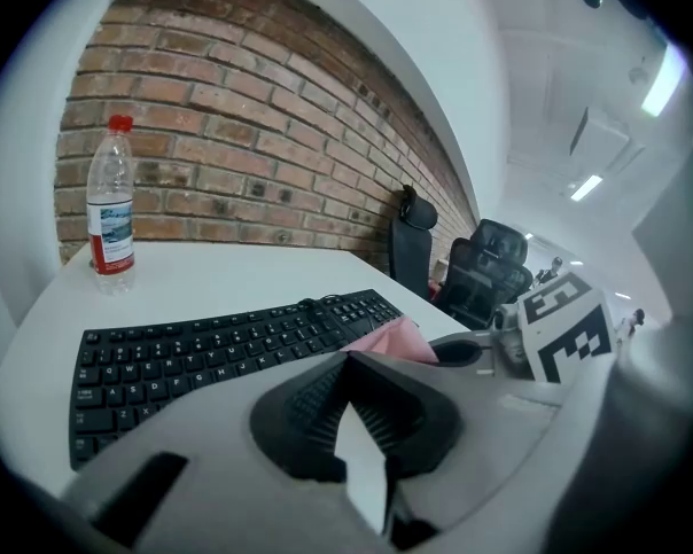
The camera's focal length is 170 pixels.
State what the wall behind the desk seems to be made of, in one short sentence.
The wall seems to be made of bricks.
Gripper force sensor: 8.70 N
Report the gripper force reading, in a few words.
8.70 N
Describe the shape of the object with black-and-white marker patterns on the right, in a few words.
Roughly a cube
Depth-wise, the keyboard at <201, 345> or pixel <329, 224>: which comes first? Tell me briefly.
The keyboard at <201, 345>, I think.
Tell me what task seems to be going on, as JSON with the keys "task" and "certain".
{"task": "handling or moving a pink item near the keyboard on a desk", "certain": false}
